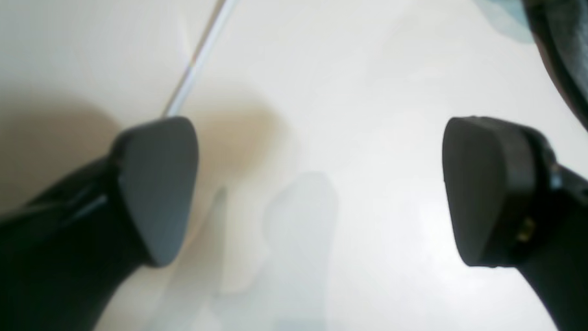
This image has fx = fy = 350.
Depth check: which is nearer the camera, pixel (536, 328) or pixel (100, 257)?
pixel (100, 257)
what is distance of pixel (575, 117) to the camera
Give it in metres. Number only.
0.190
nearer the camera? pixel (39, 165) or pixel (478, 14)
pixel (39, 165)
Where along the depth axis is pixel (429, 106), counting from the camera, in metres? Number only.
0.182
